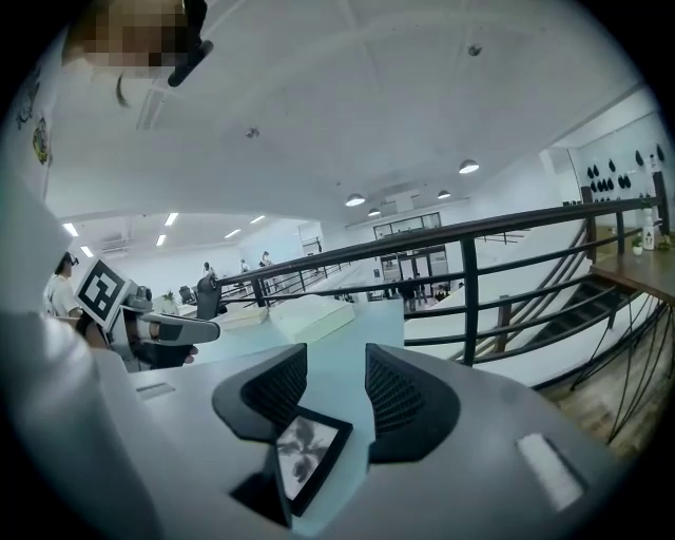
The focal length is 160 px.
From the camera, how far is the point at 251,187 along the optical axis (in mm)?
2606

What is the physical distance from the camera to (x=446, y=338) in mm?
691

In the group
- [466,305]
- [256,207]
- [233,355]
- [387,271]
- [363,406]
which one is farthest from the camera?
[387,271]

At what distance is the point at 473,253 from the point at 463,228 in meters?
0.122

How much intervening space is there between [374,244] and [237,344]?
73.1 centimetres

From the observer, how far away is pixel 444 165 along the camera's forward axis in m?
3.764

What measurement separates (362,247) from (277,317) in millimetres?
499

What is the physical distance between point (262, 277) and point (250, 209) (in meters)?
2.466

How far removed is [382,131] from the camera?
2679mm

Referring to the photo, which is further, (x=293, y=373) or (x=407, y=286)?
(x=407, y=286)

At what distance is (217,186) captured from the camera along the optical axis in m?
2.069

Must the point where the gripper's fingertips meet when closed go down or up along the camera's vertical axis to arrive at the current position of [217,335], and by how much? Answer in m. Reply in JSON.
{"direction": "down", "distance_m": 0.042}

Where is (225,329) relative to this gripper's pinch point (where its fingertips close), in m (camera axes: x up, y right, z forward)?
(-0.269, -0.556, 0.573)

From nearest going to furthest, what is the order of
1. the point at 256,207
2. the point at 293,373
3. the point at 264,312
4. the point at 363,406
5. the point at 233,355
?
the point at 293,373 < the point at 363,406 < the point at 233,355 < the point at 264,312 < the point at 256,207

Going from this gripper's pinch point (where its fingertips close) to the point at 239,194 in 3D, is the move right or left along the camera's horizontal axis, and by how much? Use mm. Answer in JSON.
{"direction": "left", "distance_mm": 1755}

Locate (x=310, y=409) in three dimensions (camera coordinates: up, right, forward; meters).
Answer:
(-0.260, -0.046, 0.228)

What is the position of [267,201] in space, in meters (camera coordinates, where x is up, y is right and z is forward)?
(1.386, -1.471, 3.112)

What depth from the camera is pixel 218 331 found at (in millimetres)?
178

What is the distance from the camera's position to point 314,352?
0.411 meters

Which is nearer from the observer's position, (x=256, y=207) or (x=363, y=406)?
(x=363, y=406)

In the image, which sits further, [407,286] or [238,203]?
[238,203]

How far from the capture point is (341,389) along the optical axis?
266 mm

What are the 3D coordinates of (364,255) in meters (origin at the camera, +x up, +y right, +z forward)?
(0.053, 0.141, 0.777)

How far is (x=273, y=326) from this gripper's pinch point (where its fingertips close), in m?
0.638

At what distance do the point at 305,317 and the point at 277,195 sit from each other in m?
3.443

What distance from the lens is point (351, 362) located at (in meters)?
0.343

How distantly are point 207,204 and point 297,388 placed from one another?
310.3 centimetres
